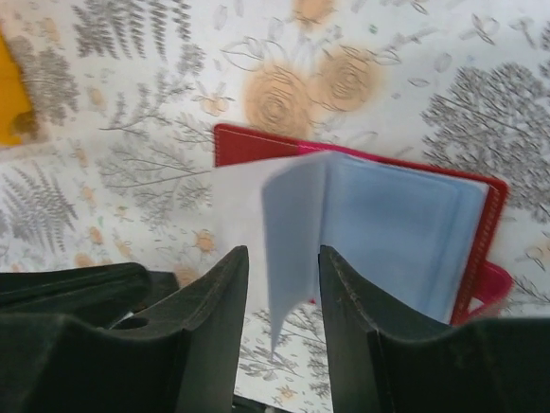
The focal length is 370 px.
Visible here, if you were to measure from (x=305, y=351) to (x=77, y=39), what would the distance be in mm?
273

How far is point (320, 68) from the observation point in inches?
7.13

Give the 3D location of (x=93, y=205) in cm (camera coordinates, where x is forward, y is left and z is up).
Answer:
(33.2, 16.1, 0.1)

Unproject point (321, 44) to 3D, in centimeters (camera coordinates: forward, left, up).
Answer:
(17.7, -2.2, 7.7)

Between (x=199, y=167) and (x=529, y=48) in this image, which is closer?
(x=529, y=48)

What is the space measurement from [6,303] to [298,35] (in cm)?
17.2

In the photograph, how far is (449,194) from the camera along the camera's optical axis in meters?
0.171

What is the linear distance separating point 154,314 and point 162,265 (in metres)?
0.243

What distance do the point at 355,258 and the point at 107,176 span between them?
0.699 feet

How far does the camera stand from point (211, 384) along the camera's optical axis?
82 mm

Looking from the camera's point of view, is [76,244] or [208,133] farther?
[76,244]

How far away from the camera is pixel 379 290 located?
3.83 inches

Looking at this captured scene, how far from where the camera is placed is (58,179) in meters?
0.347

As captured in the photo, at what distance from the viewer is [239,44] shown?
0.199 meters

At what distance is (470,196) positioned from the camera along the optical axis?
16.5 cm

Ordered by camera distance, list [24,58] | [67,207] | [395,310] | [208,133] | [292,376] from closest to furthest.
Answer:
[395,310], [208,133], [292,376], [24,58], [67,207]

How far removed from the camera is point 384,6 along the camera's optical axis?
156mm

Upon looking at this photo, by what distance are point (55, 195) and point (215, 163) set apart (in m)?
0.211

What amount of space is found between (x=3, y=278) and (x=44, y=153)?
0.228 m

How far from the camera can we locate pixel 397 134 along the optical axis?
0.571ft

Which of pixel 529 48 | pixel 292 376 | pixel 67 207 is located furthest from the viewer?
pixel 67 207

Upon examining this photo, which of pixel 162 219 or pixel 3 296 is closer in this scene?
pixel 3 296

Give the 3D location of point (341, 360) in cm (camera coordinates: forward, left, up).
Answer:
(9.4, -1.7, -3.9)
